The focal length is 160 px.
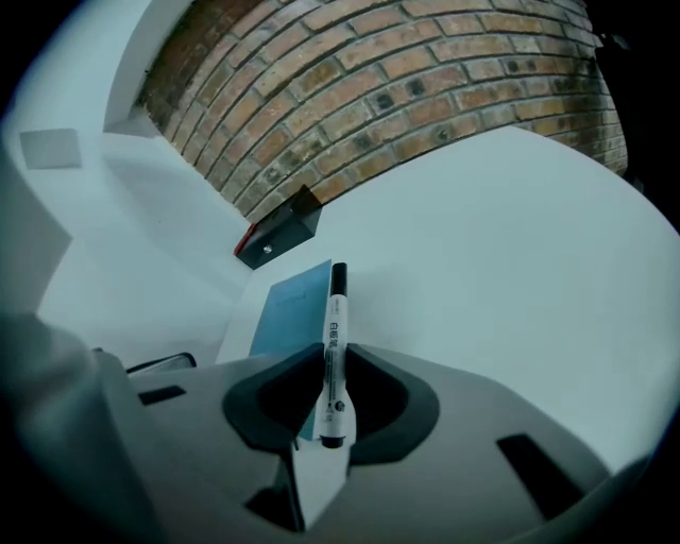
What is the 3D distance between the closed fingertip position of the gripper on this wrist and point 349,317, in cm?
6.8

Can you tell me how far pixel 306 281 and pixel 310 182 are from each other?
11.28 inches

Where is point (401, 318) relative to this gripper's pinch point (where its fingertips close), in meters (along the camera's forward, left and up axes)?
(0.032, -0.064, 0.006)

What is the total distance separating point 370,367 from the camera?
78 mm

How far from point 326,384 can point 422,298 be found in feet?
0.357

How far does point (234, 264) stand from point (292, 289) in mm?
288

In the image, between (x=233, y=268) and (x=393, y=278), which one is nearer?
(x=393, y=278)

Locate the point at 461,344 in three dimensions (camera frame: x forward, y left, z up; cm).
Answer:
(9.7, -9.2, -5.9)

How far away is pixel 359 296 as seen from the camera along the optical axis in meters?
0.180

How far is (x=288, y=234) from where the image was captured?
344mm

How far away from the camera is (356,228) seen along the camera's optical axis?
26.9cm

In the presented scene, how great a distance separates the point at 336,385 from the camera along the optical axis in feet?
0.316

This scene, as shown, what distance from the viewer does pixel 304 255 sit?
1.041ft

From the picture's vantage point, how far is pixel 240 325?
0.990ft

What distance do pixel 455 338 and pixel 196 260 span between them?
0.512 m

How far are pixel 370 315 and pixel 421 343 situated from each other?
0.188ft

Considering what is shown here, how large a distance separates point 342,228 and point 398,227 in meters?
0.114

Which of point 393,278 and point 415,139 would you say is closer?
point 393,278

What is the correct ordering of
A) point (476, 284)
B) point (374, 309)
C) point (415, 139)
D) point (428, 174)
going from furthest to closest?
point (415, 139)
point (428, 174)
point (374, 309)
point (476, 284)

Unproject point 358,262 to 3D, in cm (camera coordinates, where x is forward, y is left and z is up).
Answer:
(21.5, -2.6, 0.6)

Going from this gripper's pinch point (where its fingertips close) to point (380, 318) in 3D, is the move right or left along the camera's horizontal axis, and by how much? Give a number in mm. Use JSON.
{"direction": "right", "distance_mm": 48}

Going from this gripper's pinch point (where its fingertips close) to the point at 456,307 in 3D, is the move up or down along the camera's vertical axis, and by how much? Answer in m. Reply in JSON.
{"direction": "up", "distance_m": 0.019}

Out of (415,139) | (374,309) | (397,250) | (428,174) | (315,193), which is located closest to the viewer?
(374,309)

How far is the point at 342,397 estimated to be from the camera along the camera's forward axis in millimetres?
94

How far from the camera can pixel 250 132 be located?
0.960 feet

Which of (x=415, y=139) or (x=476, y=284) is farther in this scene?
(x=415, y=139)

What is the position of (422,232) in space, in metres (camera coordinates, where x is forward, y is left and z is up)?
(0.183, -0.103, 0.043)
